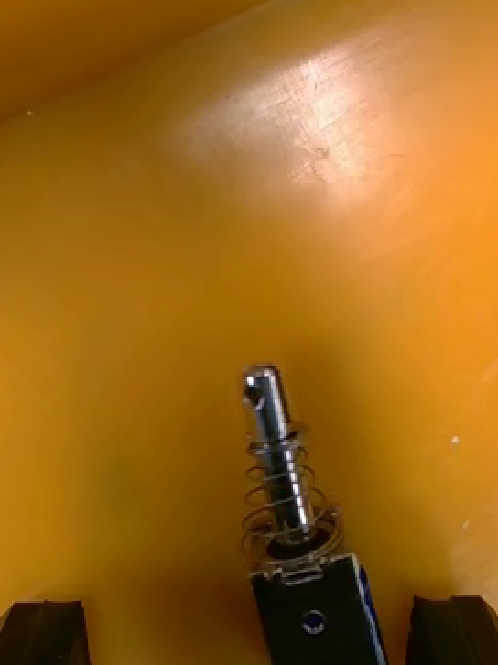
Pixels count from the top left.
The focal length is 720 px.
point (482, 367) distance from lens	10.4 cm
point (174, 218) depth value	10.0 cm
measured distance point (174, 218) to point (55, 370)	2.8 cm
